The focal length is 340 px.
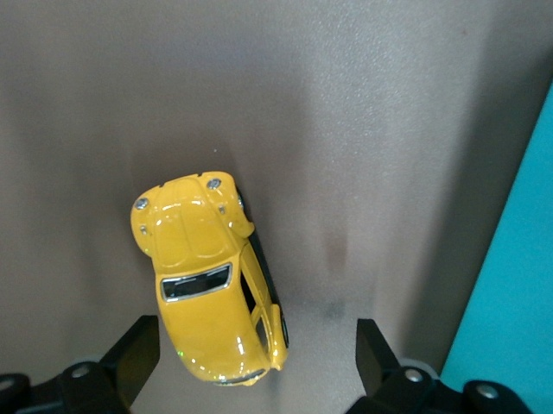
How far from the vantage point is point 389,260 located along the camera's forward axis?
16.3 cm

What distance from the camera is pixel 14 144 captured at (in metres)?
0.148

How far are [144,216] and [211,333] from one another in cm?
5.5

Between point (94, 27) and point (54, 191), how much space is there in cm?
7.5

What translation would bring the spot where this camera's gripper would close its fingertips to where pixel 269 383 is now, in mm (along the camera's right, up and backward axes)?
(5, -36, -24)

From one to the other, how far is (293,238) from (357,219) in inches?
1.24

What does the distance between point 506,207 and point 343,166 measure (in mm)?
76

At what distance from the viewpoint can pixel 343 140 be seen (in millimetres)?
147

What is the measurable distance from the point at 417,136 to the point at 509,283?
7.3cm

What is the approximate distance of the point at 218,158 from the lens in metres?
0.150

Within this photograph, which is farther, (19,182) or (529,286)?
(19,182)

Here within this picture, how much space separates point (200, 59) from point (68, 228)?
0.102 m

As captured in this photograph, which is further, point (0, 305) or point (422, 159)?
point (0, 305)

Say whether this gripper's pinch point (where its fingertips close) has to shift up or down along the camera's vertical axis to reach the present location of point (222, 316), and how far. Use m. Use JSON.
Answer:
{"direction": "up", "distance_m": 0.019}

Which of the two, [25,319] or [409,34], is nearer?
[409,34]

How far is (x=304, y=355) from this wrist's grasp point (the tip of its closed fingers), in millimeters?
34

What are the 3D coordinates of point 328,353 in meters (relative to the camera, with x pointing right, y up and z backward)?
(0.027, -0.078, -0.181)

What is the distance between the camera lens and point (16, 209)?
15.7cm

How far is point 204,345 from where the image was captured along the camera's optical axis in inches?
5.40

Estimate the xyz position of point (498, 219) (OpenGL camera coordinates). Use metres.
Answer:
(0.103, -0.004, -0.156)

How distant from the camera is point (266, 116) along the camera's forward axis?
0.474 ft

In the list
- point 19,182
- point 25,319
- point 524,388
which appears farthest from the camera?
point 25,319

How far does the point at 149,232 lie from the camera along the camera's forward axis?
0.447 ft

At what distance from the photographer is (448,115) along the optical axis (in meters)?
0.143

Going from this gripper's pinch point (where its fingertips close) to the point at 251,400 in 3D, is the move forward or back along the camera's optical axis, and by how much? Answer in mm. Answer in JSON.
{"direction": "forward", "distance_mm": 28}

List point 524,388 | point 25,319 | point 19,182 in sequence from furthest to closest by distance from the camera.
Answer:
point 25,319 > point 19,182 > point 524,388

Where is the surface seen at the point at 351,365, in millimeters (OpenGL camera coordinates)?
(40, -85, -184)
